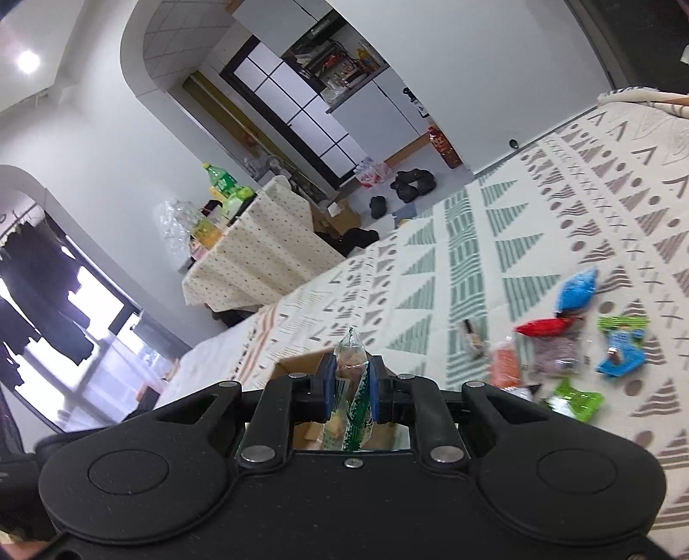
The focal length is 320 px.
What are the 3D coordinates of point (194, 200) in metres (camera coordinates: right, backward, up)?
(-0.990, -1.792, 0.518)

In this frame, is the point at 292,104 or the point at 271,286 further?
the point at 292,104

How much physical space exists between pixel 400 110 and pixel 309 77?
104.1cm

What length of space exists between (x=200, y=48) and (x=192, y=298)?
2.817 meters

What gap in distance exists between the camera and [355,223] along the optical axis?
221.4 cm

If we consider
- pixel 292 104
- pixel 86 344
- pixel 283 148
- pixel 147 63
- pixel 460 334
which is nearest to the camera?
pixel 460 334

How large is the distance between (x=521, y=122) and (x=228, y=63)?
2983 millimetres

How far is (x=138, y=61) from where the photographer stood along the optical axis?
1.356 m

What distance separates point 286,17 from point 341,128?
1305mm

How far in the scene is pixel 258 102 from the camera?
9.614 feet

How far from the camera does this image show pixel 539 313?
0.294 meters

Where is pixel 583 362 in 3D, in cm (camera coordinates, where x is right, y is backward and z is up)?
(19.8, -21.8, -6.9)

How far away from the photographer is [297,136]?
316.1cm

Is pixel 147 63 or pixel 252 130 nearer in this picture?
pixel 147 63

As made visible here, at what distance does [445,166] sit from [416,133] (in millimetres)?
758

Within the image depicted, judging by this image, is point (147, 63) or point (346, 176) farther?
point (346, 176)

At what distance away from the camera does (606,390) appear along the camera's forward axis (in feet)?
0.611

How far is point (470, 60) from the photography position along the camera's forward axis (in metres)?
1.096

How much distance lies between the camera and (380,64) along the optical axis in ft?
7.918

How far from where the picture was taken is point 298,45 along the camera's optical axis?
7.386 feet

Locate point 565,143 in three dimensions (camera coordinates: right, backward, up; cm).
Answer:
(36.0, -42.1, 23.7)

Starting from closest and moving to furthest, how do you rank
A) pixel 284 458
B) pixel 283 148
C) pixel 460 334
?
pixel 284 458
pixel 460 334
pixel 283 148

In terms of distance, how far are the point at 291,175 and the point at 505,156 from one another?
7.799 ft
